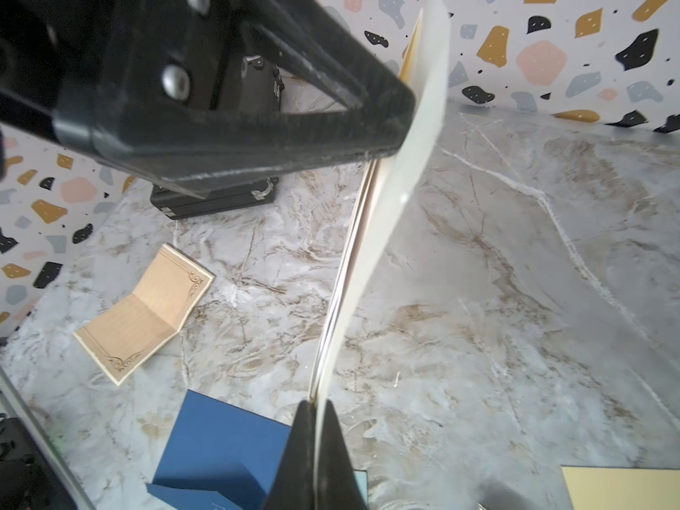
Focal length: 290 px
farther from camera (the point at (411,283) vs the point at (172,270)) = The point at (172,270).
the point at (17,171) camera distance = 0.467 m.
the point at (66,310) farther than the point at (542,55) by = 0.067 m.
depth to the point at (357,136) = 0.076 m.
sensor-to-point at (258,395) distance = 0.355 m.
